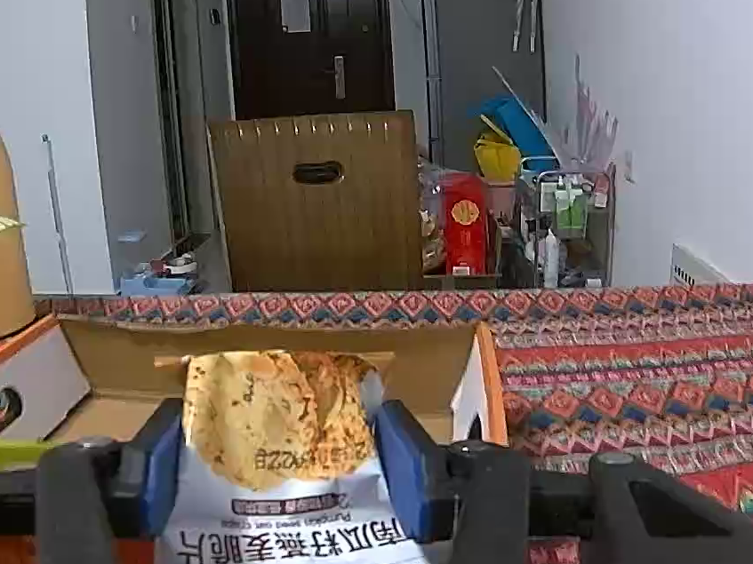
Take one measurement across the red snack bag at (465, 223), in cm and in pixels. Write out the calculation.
Physical size ≈ 30.2 cm
Endpoints: (463, 174), (468, 274)
Apparent size = √((468 - 463)² + (274 - 174)²) = 100 px
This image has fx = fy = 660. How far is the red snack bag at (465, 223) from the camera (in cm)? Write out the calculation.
Depth = focal length × physical size / apparent size = 660 × 30.2 / 100 = 199.3 cm
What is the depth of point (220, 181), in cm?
121.7
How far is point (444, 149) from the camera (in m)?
2.997
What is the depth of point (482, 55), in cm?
286.1
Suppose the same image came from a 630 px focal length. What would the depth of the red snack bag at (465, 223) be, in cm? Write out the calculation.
Depth = focal length × physical size / apparent size = 630 × 30.2 / 100 = 190.3 cm
